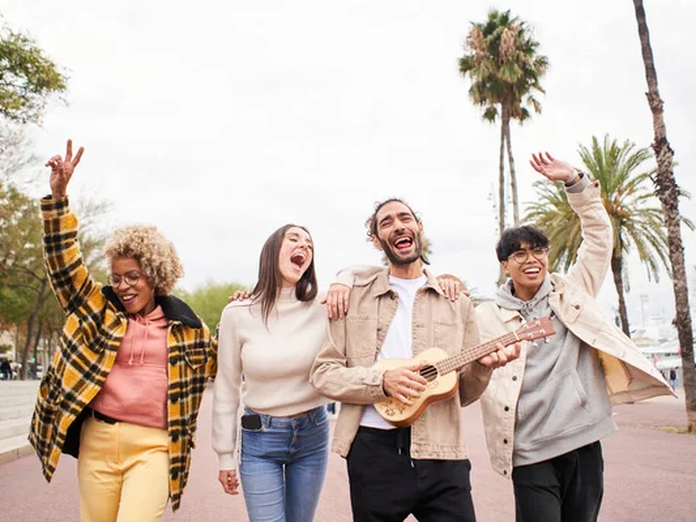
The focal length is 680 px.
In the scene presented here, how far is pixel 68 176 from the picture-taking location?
3695 mm

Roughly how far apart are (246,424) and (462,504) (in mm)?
1305

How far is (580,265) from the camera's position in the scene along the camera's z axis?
4.36 metres

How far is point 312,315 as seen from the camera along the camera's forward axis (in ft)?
13.1

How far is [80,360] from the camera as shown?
11.6 feet

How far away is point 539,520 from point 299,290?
1810 mm

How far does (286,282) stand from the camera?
161 inches

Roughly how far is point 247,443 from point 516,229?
202cm

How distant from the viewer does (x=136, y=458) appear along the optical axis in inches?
136

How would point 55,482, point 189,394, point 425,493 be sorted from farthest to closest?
point 55,482 > point 189,394 > point 425,493

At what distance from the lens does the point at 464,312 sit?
3.51 metres

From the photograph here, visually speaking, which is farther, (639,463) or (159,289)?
(639,463)

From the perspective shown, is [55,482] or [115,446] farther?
[55,482]

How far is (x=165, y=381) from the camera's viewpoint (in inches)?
143

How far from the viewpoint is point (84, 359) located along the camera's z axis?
3.53 m

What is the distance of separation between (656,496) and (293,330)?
5610 mm

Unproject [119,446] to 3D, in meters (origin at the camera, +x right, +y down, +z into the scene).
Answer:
(-1.16, 0.95, 3.46)

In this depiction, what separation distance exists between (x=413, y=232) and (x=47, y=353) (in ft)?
207

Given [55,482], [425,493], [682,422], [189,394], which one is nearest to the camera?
[425,493]

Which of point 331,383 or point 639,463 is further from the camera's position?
point 639,463

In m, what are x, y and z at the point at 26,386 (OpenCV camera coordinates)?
(-11.47, 4.50, 24.26)

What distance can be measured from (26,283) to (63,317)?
7.94 metres

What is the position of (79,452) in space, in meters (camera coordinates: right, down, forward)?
(-1.43, 1.01, 3.60)
